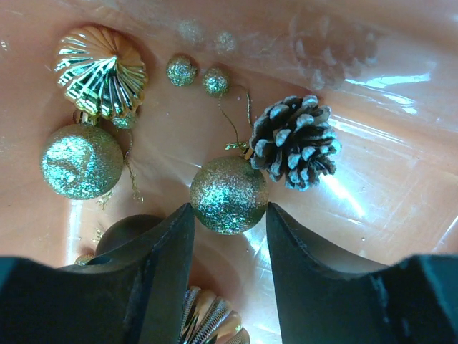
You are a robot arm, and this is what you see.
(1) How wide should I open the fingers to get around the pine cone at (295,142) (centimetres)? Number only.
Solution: 3.7
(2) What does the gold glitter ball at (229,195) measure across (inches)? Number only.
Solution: 1.5
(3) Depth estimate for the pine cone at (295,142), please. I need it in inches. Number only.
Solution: 4.5
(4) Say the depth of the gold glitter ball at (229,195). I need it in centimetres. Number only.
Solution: 13.2
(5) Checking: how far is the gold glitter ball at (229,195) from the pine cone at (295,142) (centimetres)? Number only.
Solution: 3.9
